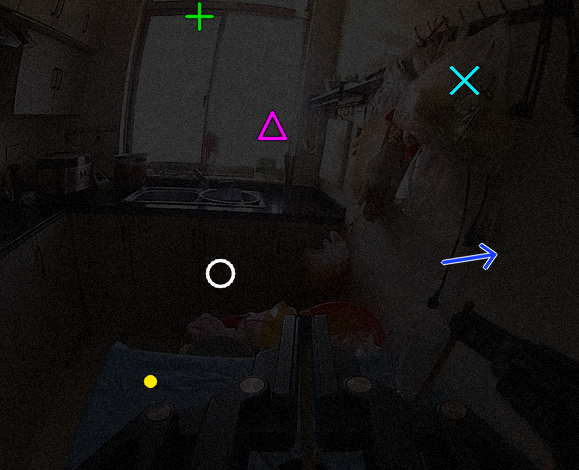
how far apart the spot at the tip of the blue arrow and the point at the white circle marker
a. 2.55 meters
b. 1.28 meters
b. 1.28 meters
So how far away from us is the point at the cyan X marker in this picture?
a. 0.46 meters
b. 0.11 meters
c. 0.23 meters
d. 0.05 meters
a. 0.46 meters
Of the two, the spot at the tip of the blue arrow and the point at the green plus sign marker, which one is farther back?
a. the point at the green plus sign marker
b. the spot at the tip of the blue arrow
a. the point at the green plus sign marker
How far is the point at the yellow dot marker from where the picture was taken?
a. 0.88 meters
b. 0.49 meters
b. 0.49 meters
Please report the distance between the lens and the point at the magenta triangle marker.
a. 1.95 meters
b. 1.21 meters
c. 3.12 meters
a. 1.95 meters
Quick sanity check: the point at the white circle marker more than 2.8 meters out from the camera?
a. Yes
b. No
b. No
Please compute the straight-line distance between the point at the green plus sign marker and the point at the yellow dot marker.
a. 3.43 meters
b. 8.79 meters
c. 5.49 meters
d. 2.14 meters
d. 2.14 meters
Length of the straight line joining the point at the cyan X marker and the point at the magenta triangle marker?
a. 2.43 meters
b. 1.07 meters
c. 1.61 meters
c. 1.61 meters
